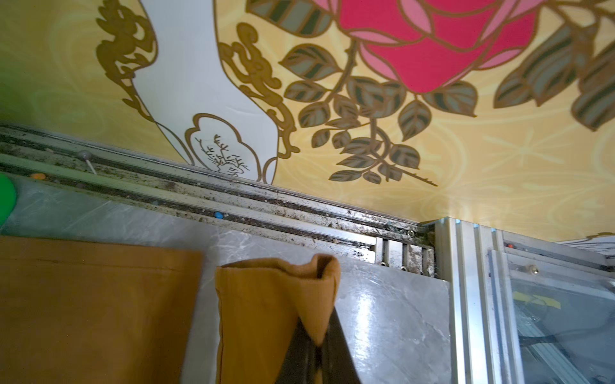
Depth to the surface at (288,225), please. Approx. 11.2 inches
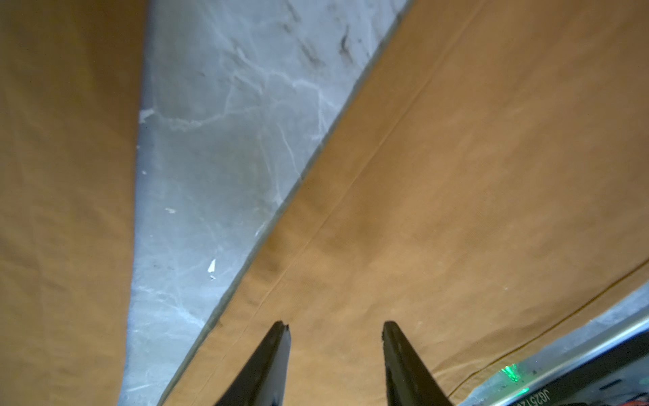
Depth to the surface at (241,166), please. Approx. 3.6 inches
